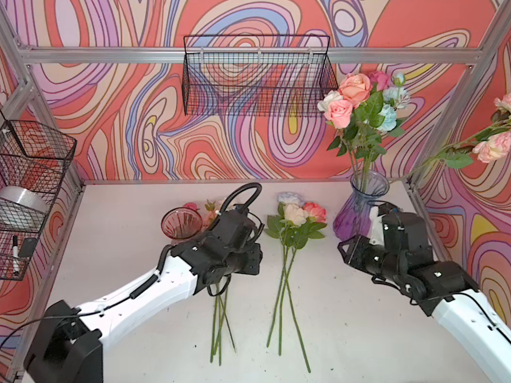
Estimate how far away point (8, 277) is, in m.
0.700
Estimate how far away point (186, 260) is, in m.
0.575
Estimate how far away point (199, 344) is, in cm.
87.4
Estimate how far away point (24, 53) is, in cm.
89.1
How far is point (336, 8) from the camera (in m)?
0.873
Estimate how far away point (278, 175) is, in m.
1.274
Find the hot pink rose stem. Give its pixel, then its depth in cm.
(381, 80), 88.1 cm
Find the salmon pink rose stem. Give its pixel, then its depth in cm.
(355, 88), 77.9 cm
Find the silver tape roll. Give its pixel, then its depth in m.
(15, 198), 0.749 m
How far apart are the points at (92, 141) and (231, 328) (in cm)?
73.4
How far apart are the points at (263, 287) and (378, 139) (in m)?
0.483
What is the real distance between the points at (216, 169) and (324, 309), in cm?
59.7
